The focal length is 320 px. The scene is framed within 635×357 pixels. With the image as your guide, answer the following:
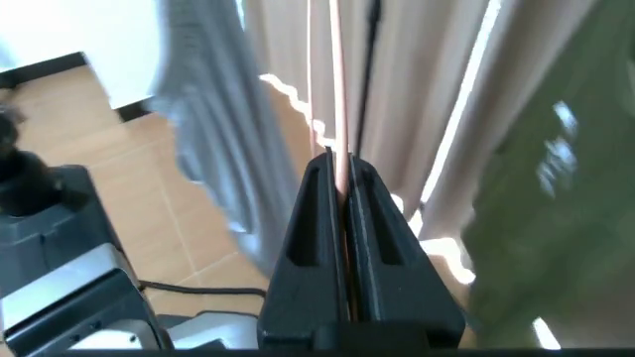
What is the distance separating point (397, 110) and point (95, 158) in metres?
1.482

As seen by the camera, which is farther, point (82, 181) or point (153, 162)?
point (153, 162)

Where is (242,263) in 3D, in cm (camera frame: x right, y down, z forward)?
(-27.3, 31.4, 119.8)

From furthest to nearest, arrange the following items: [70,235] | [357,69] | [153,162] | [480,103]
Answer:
[153,162], [357,69], [480,103], [70,235]

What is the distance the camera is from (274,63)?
5.085 ft

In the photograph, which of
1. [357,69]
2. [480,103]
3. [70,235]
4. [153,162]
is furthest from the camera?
[153,162]

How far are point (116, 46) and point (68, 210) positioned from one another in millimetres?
1424

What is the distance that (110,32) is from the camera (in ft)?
4.994

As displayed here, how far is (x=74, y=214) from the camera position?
0.486 metres

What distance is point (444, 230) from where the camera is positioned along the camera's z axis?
1119 millimetres

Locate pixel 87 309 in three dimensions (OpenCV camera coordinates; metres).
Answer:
(-0.289, 0.166, 0.402)

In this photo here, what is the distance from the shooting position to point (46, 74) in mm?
2098

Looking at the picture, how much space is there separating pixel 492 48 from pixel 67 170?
0.826m

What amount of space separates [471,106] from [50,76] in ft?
8.382

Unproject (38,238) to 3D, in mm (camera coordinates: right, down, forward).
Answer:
(-403, 86, 460)

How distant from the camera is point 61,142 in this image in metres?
1.690

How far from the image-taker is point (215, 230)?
4.231 feet

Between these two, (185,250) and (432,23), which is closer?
(432,23)

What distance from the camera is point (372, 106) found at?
3.676ft

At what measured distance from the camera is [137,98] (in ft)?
5.877

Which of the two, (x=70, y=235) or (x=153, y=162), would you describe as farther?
(x=153, y=162)

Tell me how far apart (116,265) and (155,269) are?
0.863 metres

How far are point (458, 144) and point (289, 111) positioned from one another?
0.946 m
